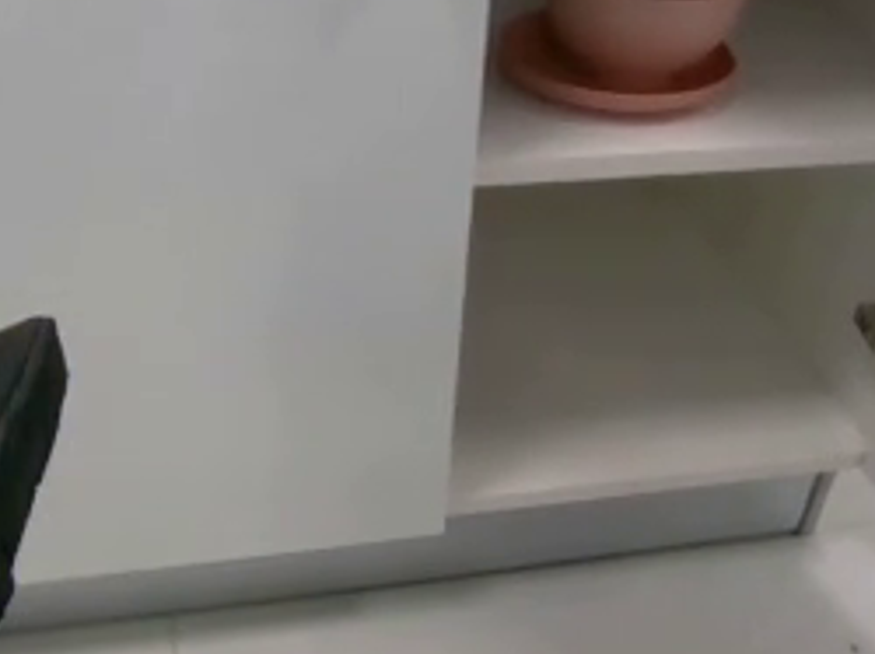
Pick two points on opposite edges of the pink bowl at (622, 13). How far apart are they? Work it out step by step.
True span ≈ 13.1 cm
Opposite edges: (547, 13), (740, 13)
Span in pixels = 740 - 547 = 193 px
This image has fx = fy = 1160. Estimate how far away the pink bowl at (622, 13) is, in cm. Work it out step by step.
Depth = focal length × true span / span in pixels = 1160 × 13.1 / 193 = 78.7 cm
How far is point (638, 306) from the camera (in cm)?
108.6
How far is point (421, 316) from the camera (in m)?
0.764
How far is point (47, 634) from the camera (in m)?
0.920
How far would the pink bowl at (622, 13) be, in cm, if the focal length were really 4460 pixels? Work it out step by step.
Depth = focal length × true span / span in pixels = 4460 × 13.1 / 193 = 302.7 cm
